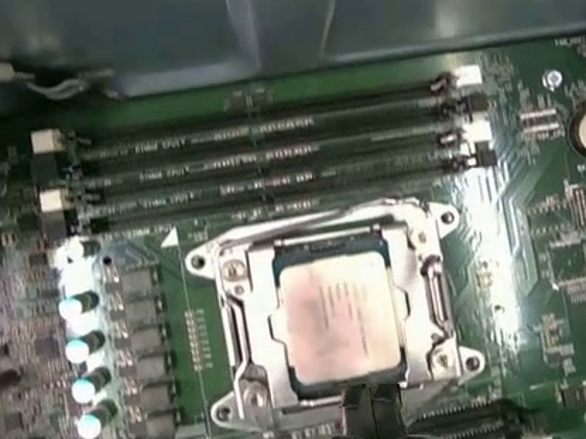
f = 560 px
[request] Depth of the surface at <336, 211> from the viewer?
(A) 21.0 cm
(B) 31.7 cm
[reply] (A)
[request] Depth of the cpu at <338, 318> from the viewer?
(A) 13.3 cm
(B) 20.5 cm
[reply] (B)
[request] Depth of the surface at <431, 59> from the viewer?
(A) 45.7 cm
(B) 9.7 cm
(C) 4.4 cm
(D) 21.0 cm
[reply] (D)
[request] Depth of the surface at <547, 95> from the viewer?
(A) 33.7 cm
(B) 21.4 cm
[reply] (B)
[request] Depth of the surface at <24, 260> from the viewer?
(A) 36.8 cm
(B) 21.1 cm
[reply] (B)
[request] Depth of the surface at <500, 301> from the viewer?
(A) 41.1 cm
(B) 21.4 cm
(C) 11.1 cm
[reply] (B)
